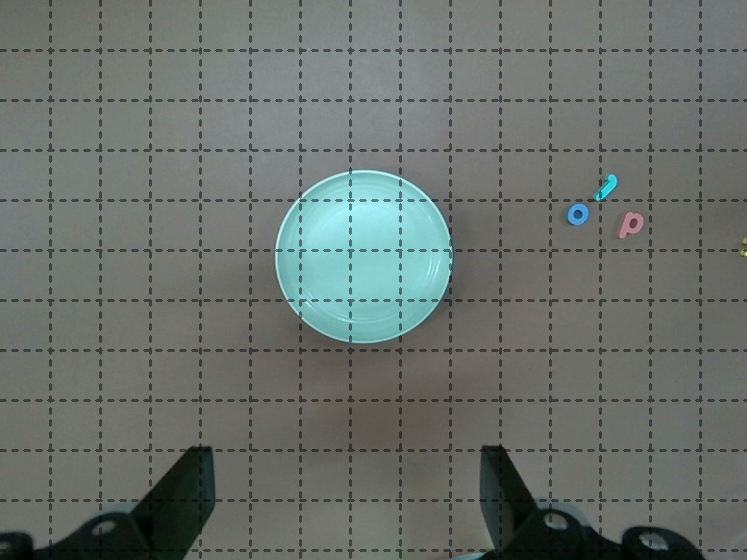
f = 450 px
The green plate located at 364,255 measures 199 millimetres across.
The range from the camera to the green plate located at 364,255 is 527 millimetres.
